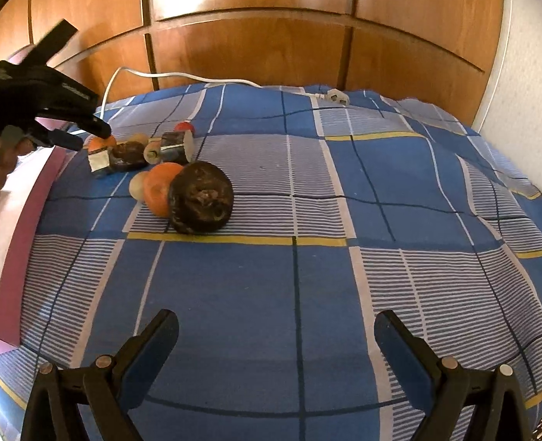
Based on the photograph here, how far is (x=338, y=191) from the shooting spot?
20.0cm

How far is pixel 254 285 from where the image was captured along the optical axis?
137mm

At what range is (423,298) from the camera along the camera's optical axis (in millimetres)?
129

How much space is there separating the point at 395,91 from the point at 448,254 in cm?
42.5

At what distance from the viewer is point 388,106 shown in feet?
1.22

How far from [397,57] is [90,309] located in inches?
23.61

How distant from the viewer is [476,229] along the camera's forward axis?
0.575ft

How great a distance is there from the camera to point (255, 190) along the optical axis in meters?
0.20

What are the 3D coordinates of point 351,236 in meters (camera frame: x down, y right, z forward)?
(0.011, 0.058, 0.166)

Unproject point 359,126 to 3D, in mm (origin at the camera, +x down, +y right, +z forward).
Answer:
(-118, 107, 263)

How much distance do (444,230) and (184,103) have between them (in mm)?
397

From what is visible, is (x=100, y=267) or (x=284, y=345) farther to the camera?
(x=100, y=267)

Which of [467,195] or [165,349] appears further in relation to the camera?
[467,195]

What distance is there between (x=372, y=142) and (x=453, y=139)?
0.777ft

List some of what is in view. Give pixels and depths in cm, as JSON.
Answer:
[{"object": "plug", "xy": [335, 97], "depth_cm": 32.3}, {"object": "dark brown round fruit", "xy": [201, 197], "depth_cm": 14.3}]

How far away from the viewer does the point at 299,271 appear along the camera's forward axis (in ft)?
0.47

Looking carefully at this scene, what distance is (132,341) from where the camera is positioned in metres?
0.07

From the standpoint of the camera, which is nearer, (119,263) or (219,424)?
(219,424)
